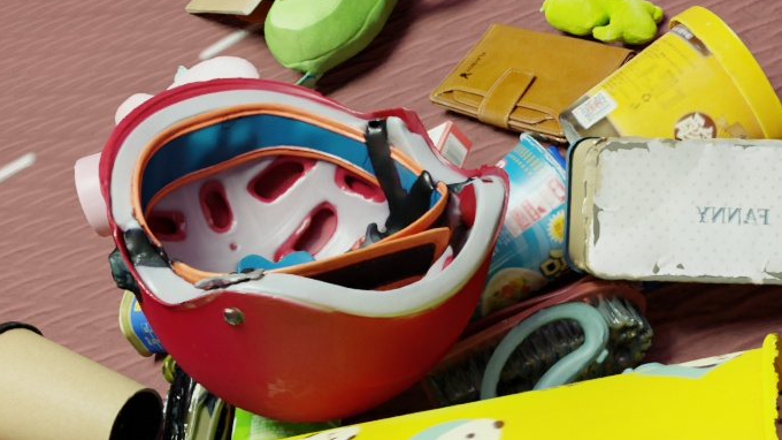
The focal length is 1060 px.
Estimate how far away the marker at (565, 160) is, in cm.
73.1
